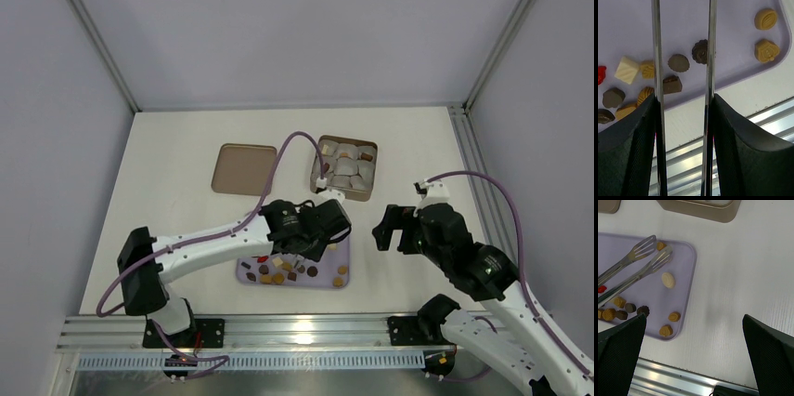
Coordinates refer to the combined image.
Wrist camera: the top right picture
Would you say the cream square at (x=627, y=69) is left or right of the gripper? left
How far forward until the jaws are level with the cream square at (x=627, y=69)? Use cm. approximately 9.7 cm
